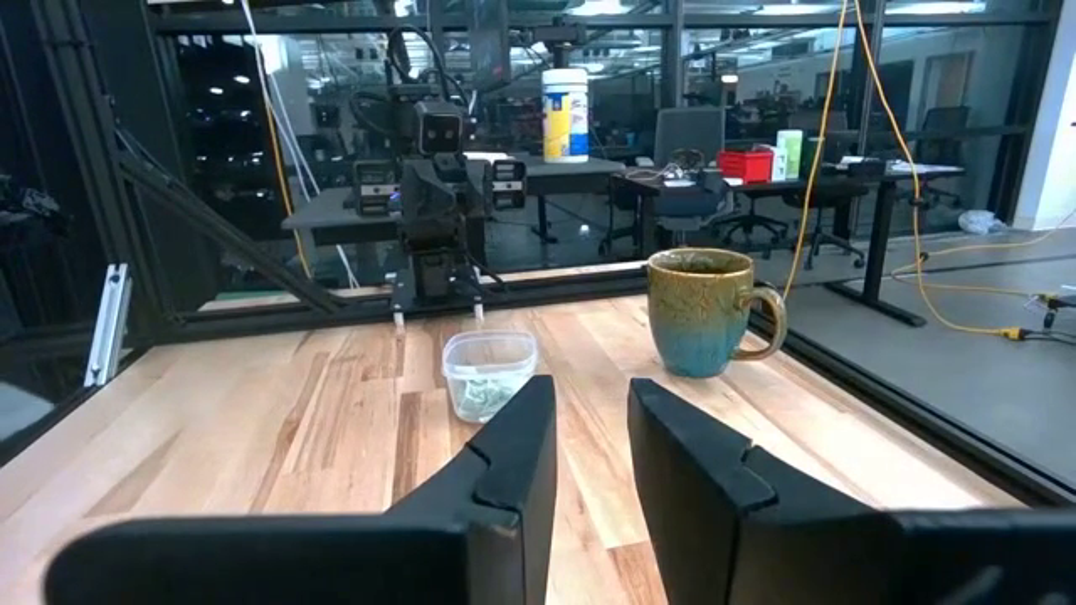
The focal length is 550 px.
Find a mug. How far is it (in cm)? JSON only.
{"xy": [706, 311], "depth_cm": 49.7}
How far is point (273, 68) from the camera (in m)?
3.39
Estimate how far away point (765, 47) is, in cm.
365.9
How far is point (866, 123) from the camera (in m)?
3.51
